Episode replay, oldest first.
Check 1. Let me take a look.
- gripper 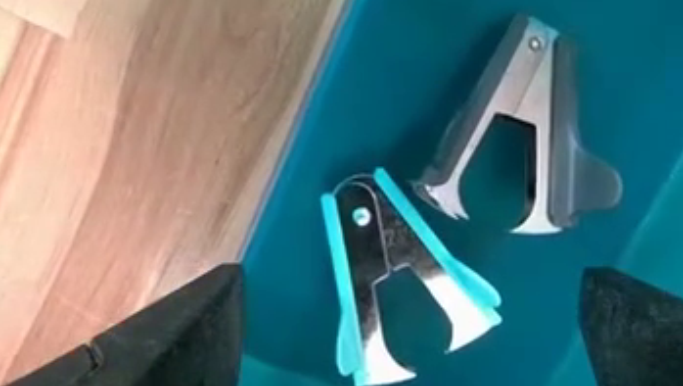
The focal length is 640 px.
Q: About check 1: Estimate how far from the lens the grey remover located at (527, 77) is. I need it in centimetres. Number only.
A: 16.3
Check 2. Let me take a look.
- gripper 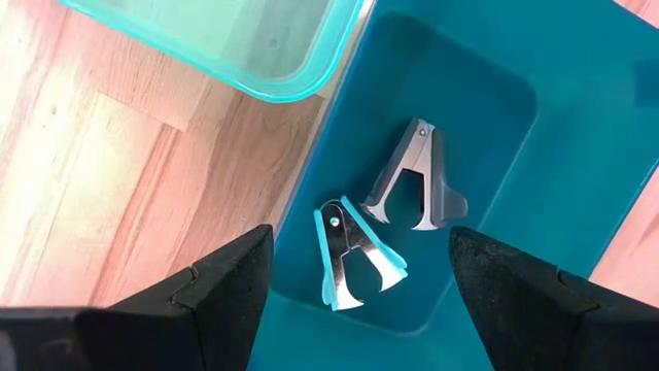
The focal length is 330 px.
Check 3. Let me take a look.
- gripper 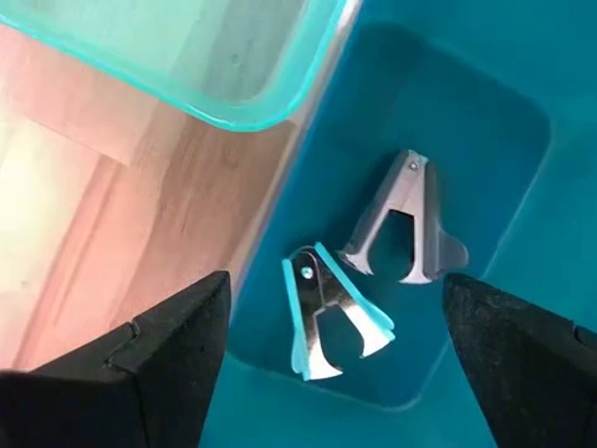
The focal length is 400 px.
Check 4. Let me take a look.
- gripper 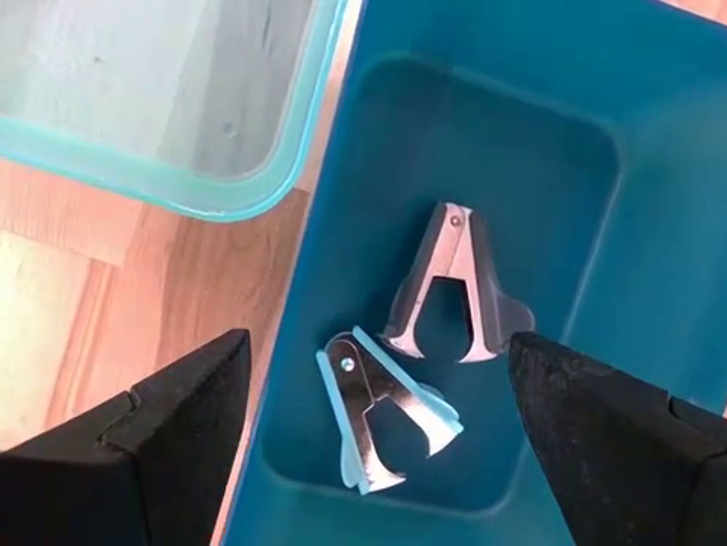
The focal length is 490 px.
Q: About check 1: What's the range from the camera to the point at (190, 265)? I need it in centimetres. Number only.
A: 18.4
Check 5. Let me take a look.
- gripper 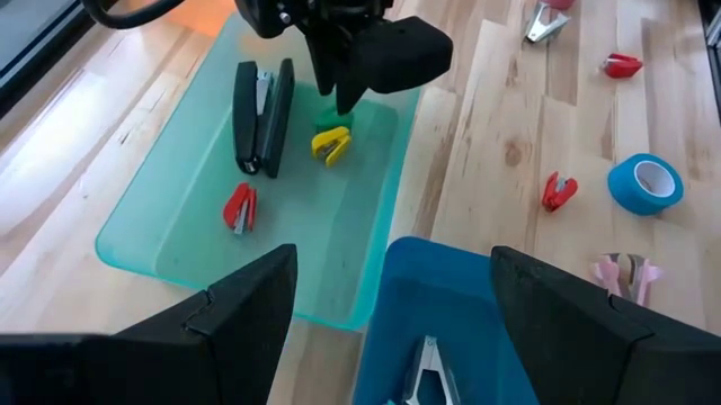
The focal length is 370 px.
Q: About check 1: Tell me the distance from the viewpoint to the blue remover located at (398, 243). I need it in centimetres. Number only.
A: 16.9
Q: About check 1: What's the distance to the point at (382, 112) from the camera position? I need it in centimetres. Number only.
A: 17.8
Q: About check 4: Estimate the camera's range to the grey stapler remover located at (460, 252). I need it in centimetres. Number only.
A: 17.4
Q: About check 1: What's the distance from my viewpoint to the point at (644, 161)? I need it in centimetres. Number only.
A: 19.1
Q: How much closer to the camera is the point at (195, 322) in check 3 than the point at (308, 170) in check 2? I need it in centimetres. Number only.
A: 10.1
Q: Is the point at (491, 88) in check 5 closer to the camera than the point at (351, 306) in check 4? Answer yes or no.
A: no
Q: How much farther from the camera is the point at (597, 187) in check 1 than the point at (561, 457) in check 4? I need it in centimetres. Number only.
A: 7.4
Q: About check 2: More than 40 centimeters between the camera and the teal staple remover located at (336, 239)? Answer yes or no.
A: no
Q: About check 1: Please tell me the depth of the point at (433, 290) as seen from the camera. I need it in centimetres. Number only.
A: 17.1
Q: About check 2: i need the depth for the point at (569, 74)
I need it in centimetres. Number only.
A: 16.0
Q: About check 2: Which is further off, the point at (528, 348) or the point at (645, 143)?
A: point at (645, 143)
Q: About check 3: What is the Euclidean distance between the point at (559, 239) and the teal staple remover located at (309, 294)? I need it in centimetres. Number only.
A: 11.0
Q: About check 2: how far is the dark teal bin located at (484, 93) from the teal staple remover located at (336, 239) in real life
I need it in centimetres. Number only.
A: 11.4
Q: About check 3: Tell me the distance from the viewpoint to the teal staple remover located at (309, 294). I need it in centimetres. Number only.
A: 17.3
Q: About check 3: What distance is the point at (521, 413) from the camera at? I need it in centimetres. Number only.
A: 7.4
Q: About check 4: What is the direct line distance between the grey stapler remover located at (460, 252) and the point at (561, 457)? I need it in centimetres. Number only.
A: 9.4
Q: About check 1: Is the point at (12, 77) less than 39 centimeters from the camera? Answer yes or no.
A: yes
